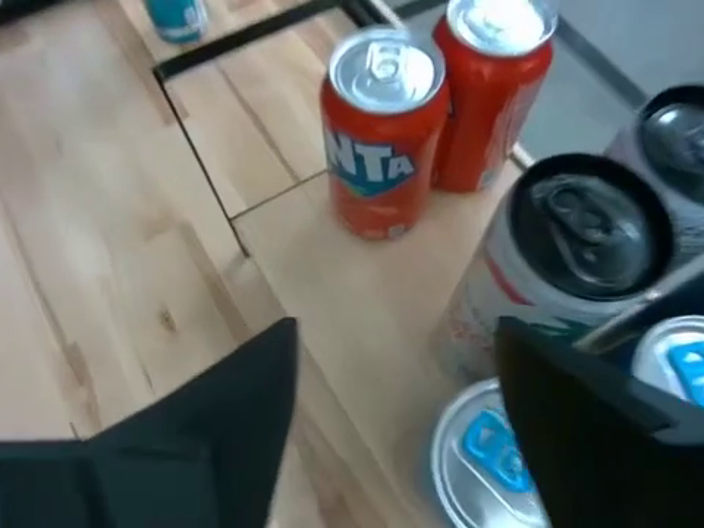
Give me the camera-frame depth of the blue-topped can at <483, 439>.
147 millimeters
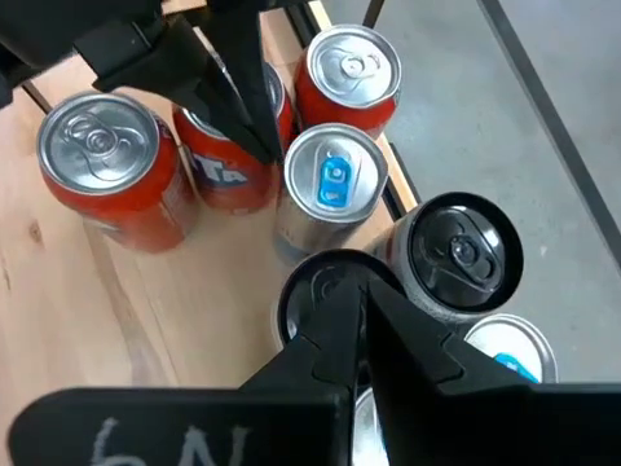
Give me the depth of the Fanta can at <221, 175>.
239 millimeters
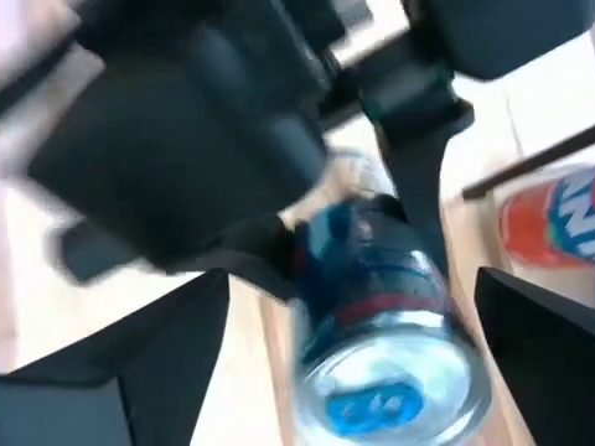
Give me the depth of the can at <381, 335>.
98 millimeters
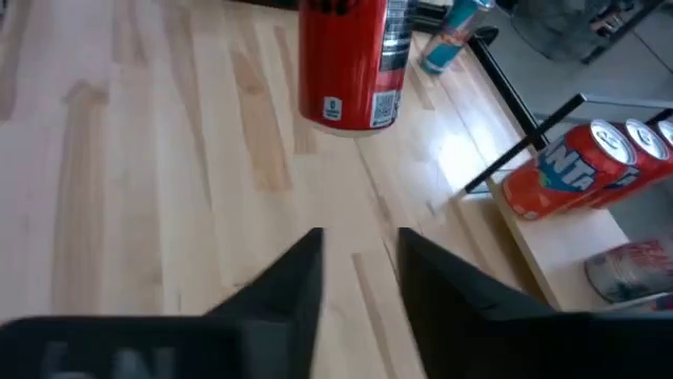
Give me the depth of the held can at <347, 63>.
181 millimeters
